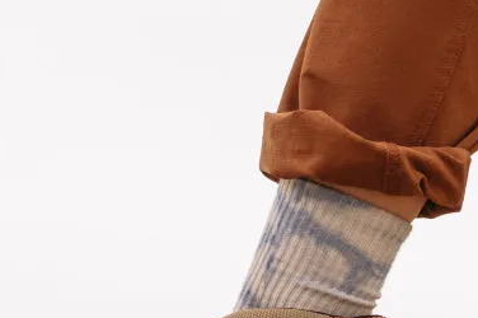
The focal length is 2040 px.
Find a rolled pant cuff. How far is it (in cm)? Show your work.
Pixel: (362, 164)
Edges: (263, 138), (464, 190)
Size in the image = sqrt((464 - 263)^2 + (190 - 138)^2) = 208 px
Real size: about 13.4 cm
Depth = focal length * real size / size in the image = 2040 * 13.4 / 208 = 131.4 cm
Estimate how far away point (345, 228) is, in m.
1.335
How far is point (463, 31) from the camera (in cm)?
129.7
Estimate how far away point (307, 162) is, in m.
1.305
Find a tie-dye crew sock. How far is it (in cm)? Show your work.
Pixel: (322, 253)
Edges: (243, 283), (411, 224)
Size in the image = sqrt((411 - 243)^2 + (283 - 224)^2) = 178 px
Real size: about 11.7 cm
Depth = focal length * real size / size in the image = 2040 * 11.7 / 178 = 134.1 cm
